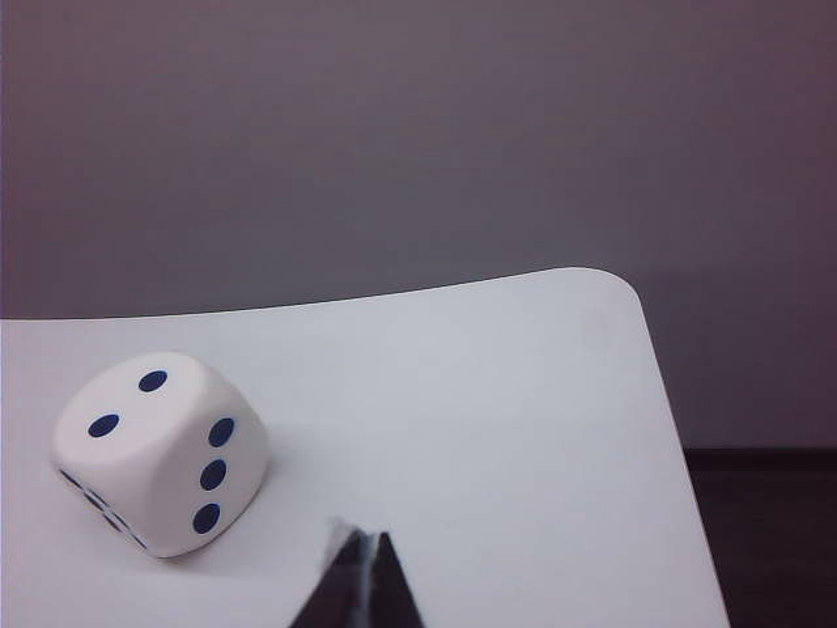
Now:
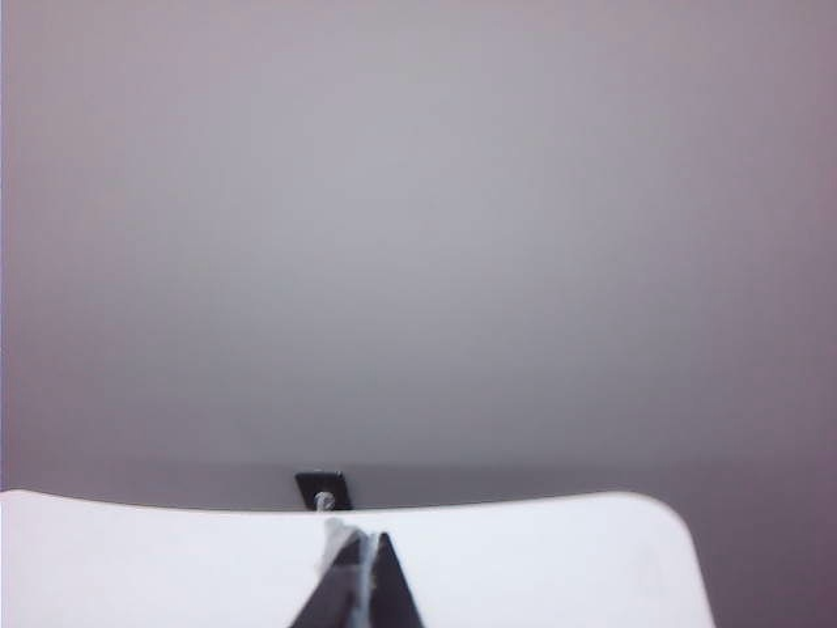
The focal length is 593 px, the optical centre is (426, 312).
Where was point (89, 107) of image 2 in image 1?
out of view
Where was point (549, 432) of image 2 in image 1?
[497, 233]
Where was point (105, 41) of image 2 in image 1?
out of view
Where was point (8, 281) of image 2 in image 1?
out of view
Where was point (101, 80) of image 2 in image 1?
out of view
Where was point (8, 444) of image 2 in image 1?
out of view
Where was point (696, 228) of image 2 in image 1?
out of view
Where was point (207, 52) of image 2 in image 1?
out of view
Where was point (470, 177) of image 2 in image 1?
out of view
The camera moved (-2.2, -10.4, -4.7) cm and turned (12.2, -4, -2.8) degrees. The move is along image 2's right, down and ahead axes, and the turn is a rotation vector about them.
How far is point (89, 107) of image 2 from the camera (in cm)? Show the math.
Same point in image 1: out of view, so can't triangulate
Estimated depth ≈ 79.6 cm
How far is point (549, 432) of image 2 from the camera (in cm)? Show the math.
Same point in image 1: (497, 233)
Lens distortion: small
Without the rotation = (497, 233) rotated by (-12.2, 4, 2.8) degrees = (540, 364)
Disparity in y = 364 - 432 = -68 px
Pixels from centre = 364 - 312 = 52 px
Depth = (focal length · move down - pixels from centre · move ahead) / disparity = (593 · (-10.4) - 52 · (-4.7)) / (-68) = (-6167.2 - (-244.4)) / (-68) = -5922.8 / (-68) = 87.1 cm
